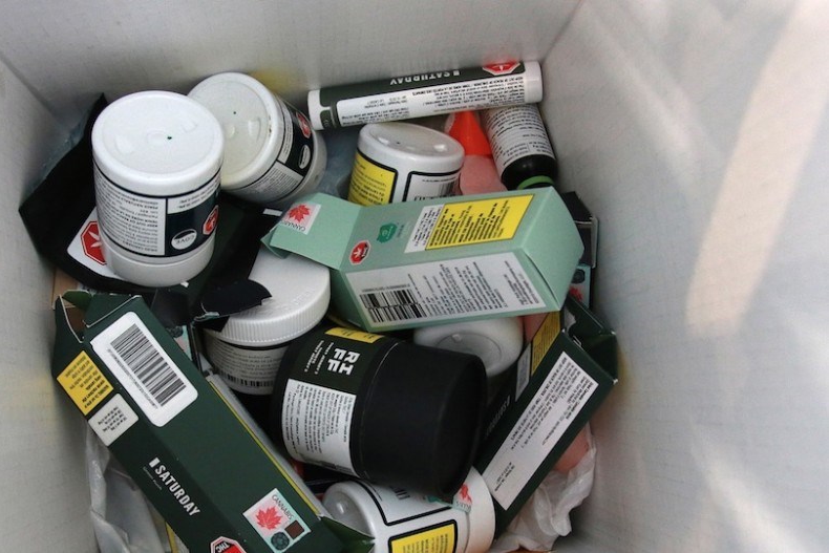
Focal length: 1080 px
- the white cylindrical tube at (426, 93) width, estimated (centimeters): 1.8
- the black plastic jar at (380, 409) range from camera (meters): 0.413
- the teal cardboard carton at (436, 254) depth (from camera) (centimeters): 42.5
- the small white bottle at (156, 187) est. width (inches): 1.8
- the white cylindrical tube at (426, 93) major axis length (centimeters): 10.6
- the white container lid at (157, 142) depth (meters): 0.405
